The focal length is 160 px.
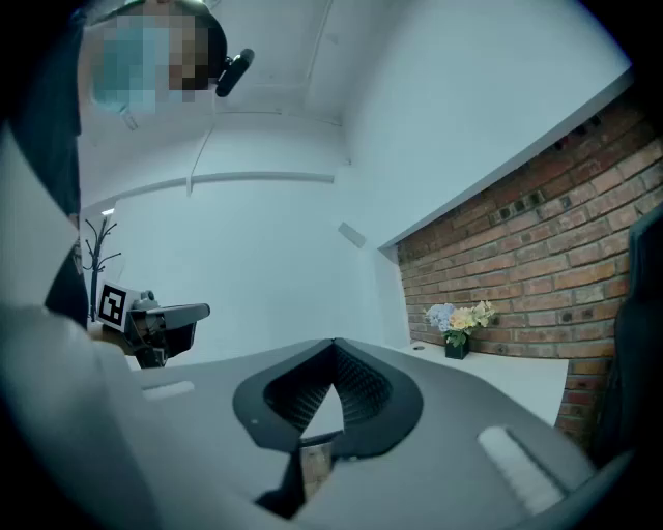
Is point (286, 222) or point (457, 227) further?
point (286, 222)

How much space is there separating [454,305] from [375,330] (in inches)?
21.44

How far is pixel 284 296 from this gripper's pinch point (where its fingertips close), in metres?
0.94

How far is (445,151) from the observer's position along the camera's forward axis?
46.7 centimetres

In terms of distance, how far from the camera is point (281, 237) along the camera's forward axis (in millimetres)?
1063

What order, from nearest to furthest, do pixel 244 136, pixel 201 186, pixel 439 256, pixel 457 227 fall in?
1. pixel 457 227
2. pixel 439 256
3. pixel 201 186
4. pixel 244 136

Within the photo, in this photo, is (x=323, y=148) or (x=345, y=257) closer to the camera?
(x=345, y=257)

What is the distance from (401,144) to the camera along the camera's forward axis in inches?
27.25

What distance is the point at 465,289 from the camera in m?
0.59

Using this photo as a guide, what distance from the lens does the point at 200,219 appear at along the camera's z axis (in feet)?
3.04

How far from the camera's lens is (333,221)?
120.9cm

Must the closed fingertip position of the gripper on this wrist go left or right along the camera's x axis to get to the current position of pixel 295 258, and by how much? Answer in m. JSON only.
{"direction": "left", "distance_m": 0.261}

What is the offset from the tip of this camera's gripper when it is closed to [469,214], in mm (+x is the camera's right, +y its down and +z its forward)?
(599, -266, 440)

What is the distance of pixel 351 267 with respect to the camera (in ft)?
3.79

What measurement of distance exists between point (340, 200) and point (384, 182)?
0.37 meters

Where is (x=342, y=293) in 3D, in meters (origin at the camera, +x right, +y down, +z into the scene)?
(0.053, 0.213, 1.085)

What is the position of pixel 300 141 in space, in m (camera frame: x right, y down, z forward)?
(-0.322, -1.162, 1.255)

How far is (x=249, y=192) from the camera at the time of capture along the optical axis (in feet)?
3.54

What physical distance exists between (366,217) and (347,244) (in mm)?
246

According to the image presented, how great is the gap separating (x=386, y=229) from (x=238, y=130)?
1701 mm

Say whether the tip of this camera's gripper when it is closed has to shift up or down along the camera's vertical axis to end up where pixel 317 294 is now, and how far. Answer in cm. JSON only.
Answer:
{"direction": "down", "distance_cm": 15.8}

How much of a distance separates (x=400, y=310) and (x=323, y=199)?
1.03m

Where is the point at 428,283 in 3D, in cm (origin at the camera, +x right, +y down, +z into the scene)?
(53.4, 11.4, 81.6)

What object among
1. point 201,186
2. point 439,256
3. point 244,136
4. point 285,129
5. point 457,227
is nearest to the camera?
point 457,227

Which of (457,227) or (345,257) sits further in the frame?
(345,257)

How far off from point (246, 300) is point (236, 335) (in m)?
0.23

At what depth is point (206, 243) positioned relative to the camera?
0.91 m
